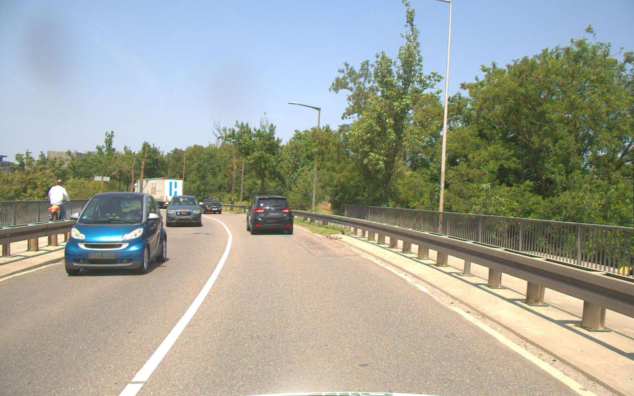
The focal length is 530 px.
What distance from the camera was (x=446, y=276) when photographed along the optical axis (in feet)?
31.9

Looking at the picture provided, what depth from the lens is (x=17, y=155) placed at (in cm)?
6499

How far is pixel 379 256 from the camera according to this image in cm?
1339

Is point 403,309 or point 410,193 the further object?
point 410,193

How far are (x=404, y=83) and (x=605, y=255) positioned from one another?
18555 mm

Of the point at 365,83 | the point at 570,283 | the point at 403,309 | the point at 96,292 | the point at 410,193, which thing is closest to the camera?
the point at 570,283

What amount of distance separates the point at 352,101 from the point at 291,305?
29.5m

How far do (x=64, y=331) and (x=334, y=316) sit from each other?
3168 millimetres

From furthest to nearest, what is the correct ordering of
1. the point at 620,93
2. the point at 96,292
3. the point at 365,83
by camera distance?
the point at 365,83
the point at 620,93
the point at 96,292

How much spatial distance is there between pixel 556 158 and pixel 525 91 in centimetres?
277

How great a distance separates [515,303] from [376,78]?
21.3 m

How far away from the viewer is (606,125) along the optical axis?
20.5 metres

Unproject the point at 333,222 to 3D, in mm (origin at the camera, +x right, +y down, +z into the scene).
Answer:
(511, 1224, 24268)

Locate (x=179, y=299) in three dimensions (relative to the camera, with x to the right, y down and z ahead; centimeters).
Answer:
(-209, 146, 784)

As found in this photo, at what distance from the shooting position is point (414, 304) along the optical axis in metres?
7.63

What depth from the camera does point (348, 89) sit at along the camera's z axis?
3174cm

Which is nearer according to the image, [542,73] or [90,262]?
[90,262]

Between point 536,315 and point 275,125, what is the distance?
4162 cm

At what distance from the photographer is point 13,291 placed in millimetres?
8350

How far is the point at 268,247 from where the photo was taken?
1573 cm

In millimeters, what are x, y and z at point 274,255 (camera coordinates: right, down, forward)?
(-1231, 1489, 13759)

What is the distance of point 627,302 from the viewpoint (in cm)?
499

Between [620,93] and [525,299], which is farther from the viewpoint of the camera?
[620,93]
